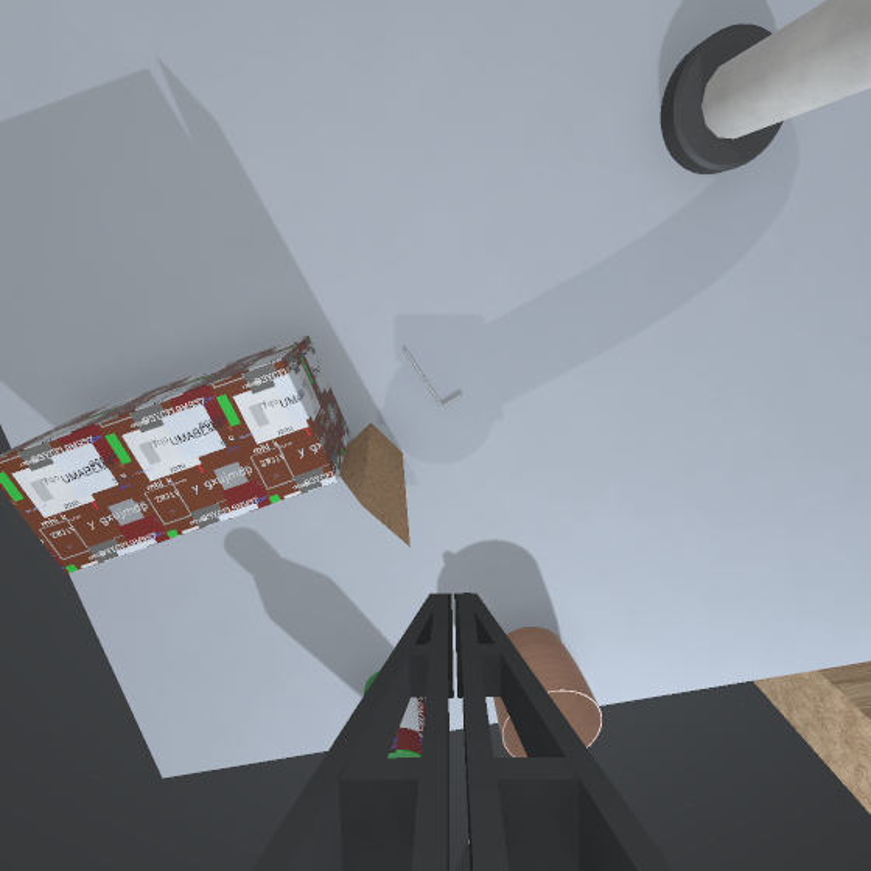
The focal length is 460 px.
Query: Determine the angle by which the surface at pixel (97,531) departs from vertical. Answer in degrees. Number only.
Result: 90
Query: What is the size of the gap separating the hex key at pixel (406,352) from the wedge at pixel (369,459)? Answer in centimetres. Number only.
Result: 5
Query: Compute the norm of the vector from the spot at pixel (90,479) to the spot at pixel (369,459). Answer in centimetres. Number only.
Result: 18
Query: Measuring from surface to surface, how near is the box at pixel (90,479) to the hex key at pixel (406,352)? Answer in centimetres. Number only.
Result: 7
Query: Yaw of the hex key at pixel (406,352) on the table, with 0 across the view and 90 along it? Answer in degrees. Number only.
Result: 58
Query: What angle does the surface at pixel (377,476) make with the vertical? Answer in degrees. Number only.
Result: 0
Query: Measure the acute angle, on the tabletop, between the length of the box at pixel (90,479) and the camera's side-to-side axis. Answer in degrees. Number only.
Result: 18
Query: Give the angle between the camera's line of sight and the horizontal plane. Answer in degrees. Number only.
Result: 69
